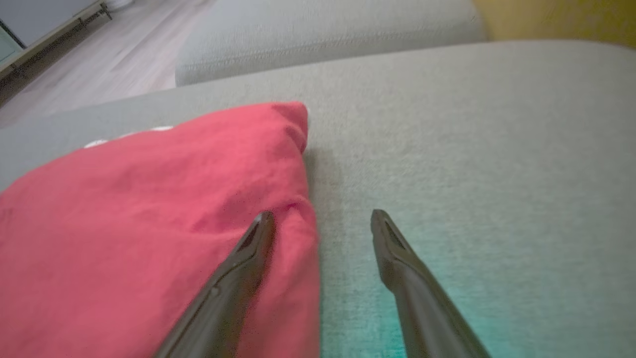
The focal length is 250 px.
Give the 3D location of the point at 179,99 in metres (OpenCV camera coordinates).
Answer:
(-0.145, -0.103, 0.252)

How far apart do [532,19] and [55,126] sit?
636mm

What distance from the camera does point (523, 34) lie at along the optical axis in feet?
1.13

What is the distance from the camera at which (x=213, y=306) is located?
2.66 inches

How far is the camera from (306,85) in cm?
22.9

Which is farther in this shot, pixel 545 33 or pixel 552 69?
pixel 545 33

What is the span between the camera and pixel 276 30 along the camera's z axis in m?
0.40

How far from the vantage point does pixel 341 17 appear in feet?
1.25

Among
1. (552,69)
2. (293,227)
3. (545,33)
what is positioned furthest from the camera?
(545,33)

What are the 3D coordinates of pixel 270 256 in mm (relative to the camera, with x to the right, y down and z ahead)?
(-19, 23, 96)

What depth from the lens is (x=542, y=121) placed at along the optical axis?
0.16 metres

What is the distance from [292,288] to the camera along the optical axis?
0.303 feet

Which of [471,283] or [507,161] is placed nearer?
[471,283]

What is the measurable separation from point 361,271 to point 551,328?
7.9 centimetres

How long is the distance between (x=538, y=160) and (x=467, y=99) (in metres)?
0.07

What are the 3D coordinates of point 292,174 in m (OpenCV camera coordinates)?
(-0.011, -0.011, 0.110)

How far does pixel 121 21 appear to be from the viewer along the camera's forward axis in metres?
1.99

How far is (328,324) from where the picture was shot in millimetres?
106

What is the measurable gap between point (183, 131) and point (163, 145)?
0.49 inches

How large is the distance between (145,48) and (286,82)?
5.939 ft

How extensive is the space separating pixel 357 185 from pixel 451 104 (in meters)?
0.10

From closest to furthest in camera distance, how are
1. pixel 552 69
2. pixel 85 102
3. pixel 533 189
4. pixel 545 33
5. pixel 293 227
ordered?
pixel 293 227, pixel 533 189, pixel 552 69, pixel 545 33, pixel 85 102

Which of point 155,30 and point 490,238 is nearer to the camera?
point 490,238
